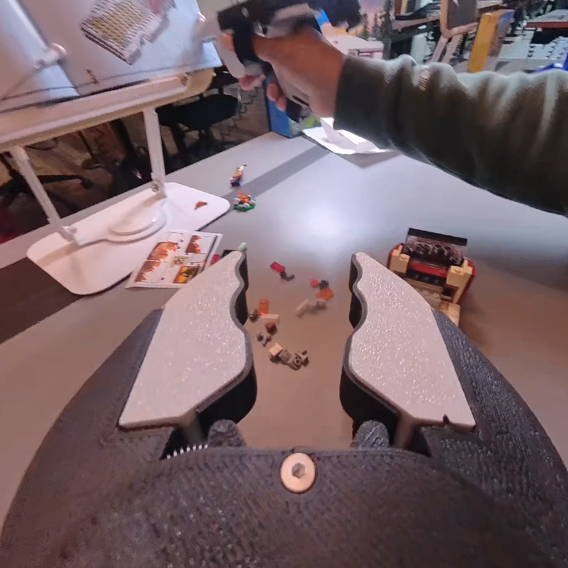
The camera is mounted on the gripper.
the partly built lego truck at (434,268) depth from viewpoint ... 24.3 cm
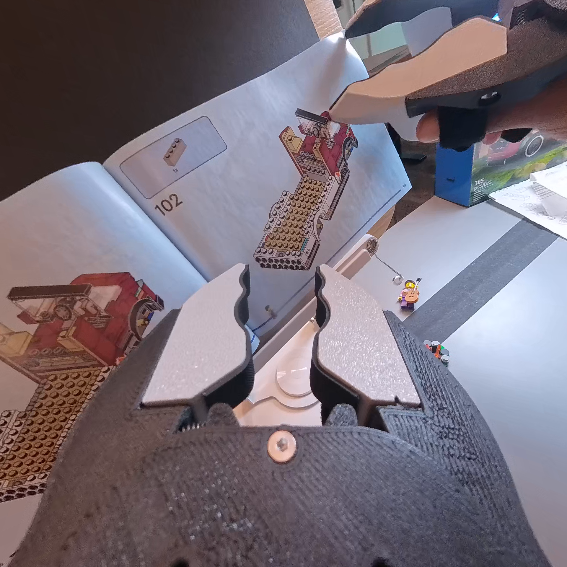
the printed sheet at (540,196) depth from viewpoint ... 32.2 cm
